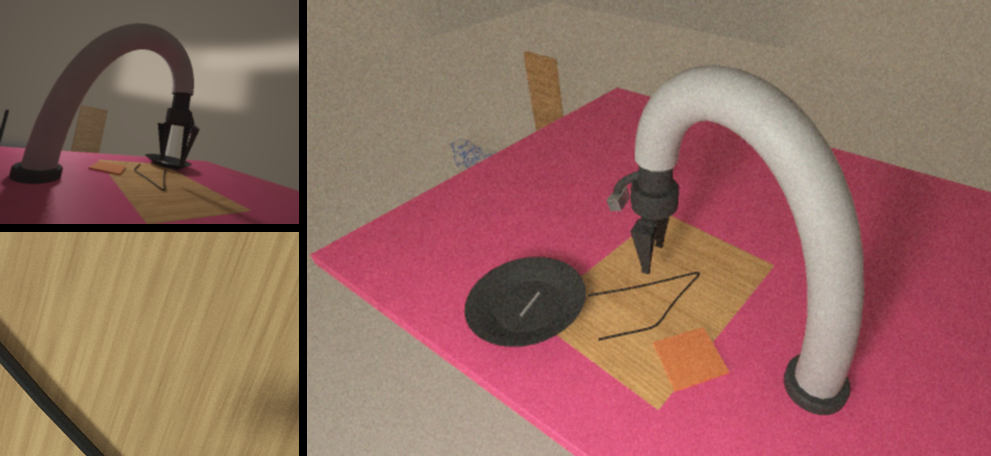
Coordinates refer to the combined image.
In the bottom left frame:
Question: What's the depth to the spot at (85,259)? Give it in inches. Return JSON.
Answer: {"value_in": 5.5}

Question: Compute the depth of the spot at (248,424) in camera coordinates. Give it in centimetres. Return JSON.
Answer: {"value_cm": 15.9}

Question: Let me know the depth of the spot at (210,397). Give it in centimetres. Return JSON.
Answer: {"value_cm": 15.5}

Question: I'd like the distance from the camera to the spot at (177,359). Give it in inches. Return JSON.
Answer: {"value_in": 5.9}

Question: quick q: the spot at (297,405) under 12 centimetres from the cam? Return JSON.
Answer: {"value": false}

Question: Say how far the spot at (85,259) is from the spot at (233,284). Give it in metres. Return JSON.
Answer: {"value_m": 0.046}

